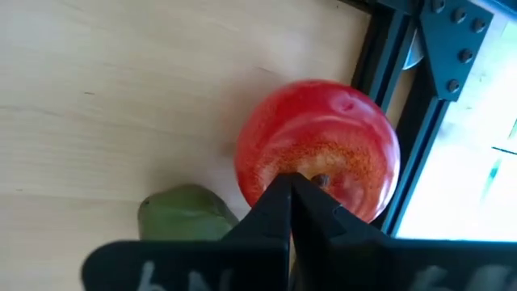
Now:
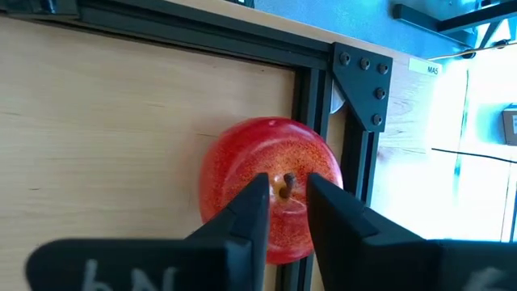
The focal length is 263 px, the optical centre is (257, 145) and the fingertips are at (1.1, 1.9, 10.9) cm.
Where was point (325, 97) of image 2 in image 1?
[402, 49]
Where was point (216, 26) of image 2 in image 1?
out of view
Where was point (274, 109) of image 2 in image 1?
[339, 56]
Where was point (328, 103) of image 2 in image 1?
[403, 56]
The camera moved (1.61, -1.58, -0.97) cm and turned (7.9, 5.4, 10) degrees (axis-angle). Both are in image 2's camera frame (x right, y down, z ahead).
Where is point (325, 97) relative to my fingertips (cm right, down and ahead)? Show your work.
In image 1: (402, 49)
Lens distortion: small
Without the rotation = (402, 49) rotated by (-7.9, -5.4, -10) degrees = (352, 72)
Parallax in x = 352 − 325 = 27 px
Pixels from centre = 352 − 257 = 95 px
Depth = (focal length × move right − pixels from centre × move ahead) / parallax = (263 × 1.61 − 95 × (-0.97)) / 27 = (423.43 − (-92.15)) / 27 = 515.58 / 27 = 19.1 cm
Right of the camera = (x − centre x) × depth / focal length = (325 − 257) × 19.1 / 263 = 4.9 cm
Down from the camera = (y − centre y) × depth / focal length = (97 − 145) × 19.1 / 263 = -3.5 cm
Offset = (right, down, depth) − fingertips = (4.9, -3.5, 19.1) − (1.1, 1.9, 10.9) = (3.8, -5.4, 8.2) cm
Between the fingers? no
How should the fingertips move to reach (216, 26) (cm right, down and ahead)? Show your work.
In image 1: out of view, so can't triangulate
Depth by eye ≈ 15.2 cm
Right of the camera = (x − centre x) × depth / focal length = (216 − 257) × 15.2 / 263 = -2.4 cm
Down from the camera = (y − centre y) × depth / focal length = (26 − 145) × 15.2 / 263 = -6.9 cm
Offset = (right, down, depth) − fingertips = (-2.4, -6.9, 15.2) − (1.1, 1.9, 10.9) = (-3.5, -8.8, 4.3) cm
Between the fingers? no
